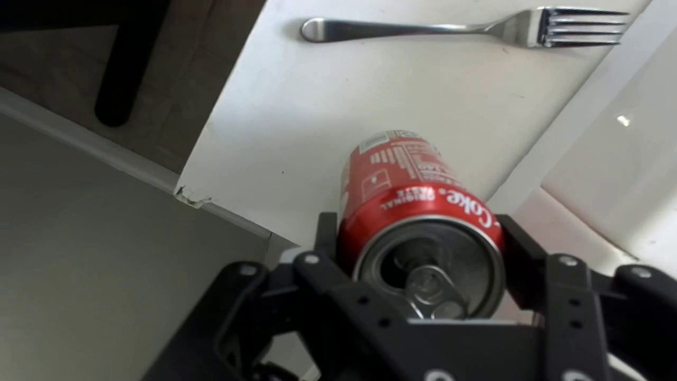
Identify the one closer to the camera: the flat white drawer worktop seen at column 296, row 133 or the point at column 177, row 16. The flat white drawer worktop seen at column 296, row 133
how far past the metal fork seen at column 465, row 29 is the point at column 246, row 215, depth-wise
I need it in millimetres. About 45 millimetres
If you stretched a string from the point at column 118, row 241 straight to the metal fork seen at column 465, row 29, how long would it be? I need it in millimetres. About 816 millimetres
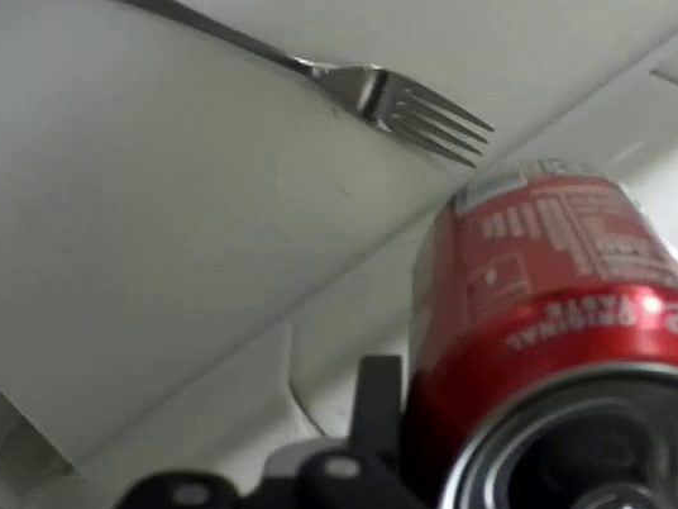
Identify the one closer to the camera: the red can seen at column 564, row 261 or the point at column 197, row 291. The red can seen at column 564, row 261
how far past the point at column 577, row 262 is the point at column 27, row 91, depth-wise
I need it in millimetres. About 213 millimetres
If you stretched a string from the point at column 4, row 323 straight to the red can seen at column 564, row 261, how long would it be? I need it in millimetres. About 295 millimetres
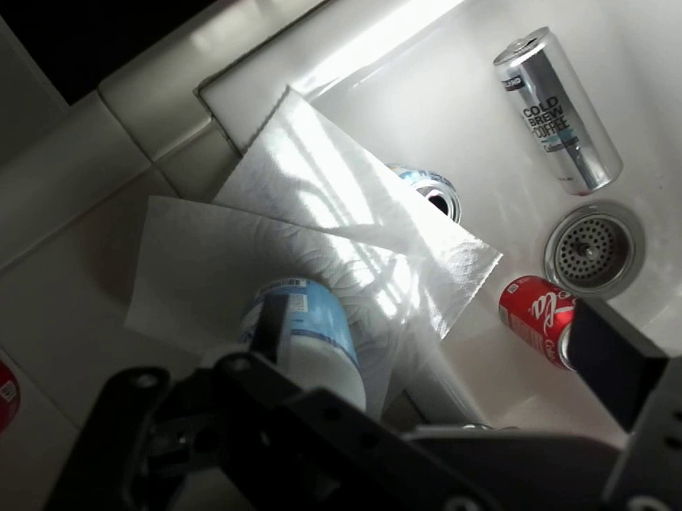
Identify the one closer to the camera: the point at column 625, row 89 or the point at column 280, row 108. The point at column 280, row 108
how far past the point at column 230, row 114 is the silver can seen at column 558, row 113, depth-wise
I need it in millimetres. About 173 millimetres
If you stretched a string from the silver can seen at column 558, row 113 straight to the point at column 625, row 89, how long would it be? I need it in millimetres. About 105 millimetres
